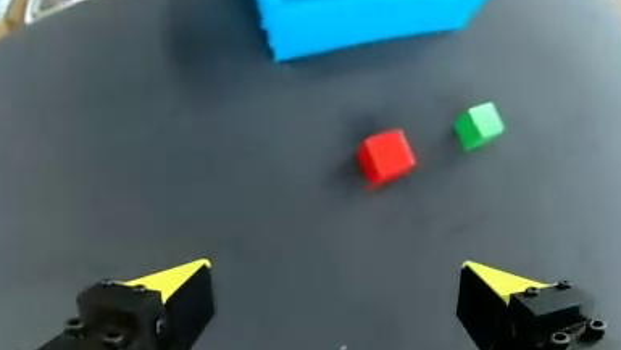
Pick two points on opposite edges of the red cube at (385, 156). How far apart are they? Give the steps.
True size ≈ 3.6 cm
Edge pixels: (376, 134), (394, 179)
Size in pixels = √((394 − 376)² + (179 − 134)²) = 48 px
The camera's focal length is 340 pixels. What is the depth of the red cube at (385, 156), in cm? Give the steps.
Depth = focal length × true size / size in pixels = 340 × 3.6 / 48 = 25.5 cm
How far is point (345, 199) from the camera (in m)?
0.26
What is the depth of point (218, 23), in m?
0.30
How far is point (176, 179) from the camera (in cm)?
24.1
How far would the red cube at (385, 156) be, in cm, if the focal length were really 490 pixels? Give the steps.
Depth = focal length × true size / size in pixels = 490 × 3.6 / 48 = 36.8 cm
